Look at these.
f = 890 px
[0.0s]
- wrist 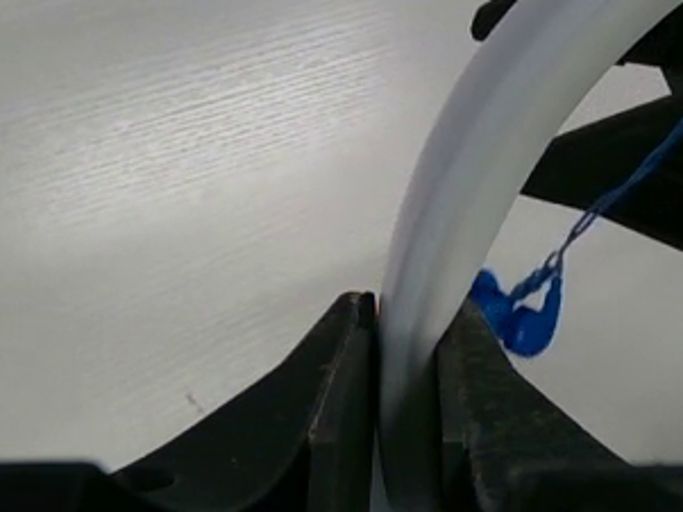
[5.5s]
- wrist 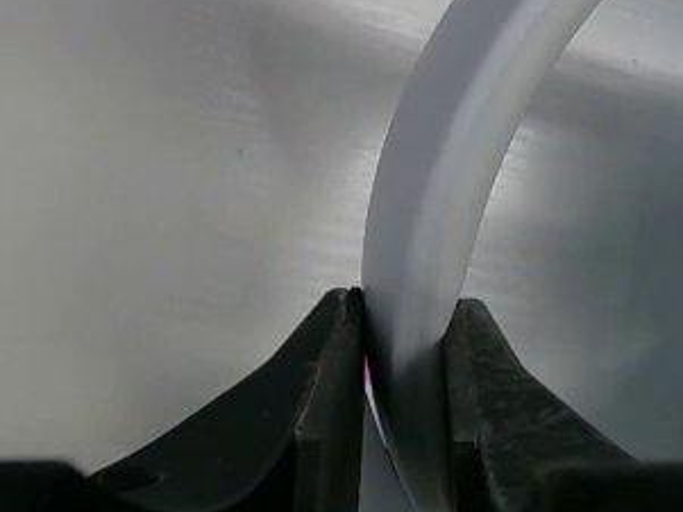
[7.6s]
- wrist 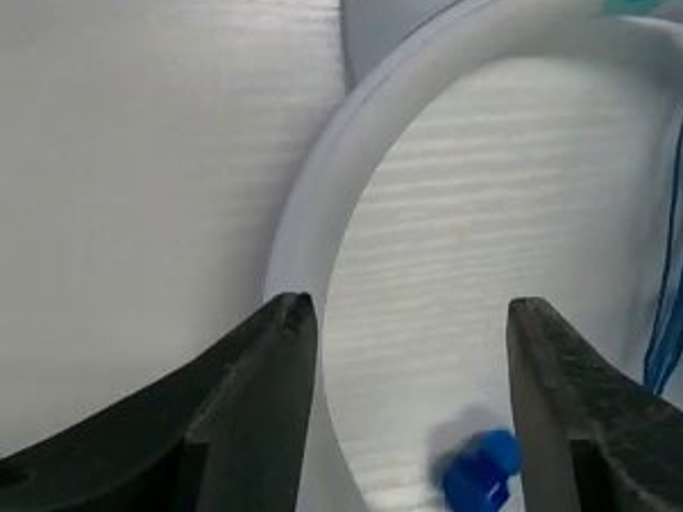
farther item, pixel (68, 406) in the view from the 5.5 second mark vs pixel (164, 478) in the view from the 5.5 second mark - Pixel (68, 406) in the view from the 5.5 second mark
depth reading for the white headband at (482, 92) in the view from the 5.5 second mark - 11.4 cm
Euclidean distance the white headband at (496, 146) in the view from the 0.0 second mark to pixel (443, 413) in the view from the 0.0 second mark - 3.8 cm
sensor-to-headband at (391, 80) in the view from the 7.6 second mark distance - 19.4 cm
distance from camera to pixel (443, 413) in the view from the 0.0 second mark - 9.6 cm
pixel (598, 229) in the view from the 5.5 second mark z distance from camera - 23.2 cm
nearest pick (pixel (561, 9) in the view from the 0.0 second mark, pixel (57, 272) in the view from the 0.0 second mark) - Pixel (561, 9) in the view from the 0.0 second mark
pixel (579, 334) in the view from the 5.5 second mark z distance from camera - 22.9 cm
